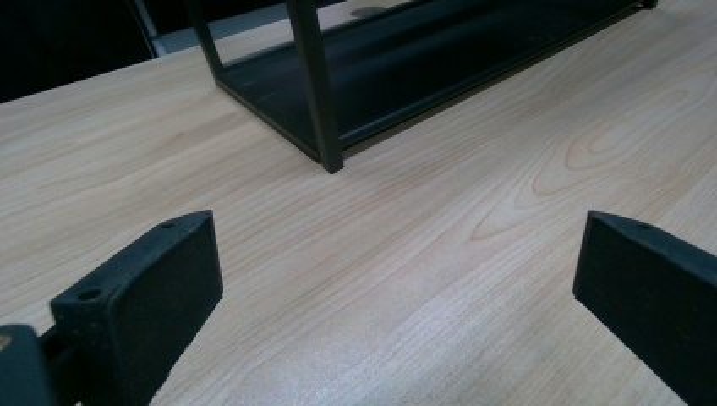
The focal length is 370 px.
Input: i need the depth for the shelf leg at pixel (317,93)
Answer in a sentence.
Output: The depth at the shelf leg at pixel (317,93) is 164 millimeters.
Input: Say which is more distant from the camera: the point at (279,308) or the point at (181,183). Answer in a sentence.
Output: When the point at (279,308) and the point at (181,183) are compared by camera distance, the farther is the point at (181,183).
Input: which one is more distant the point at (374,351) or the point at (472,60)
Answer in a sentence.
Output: Comparing how far the point at (374,351) and the point at (472,60) are from the camera, the farther is the point at (472,60).
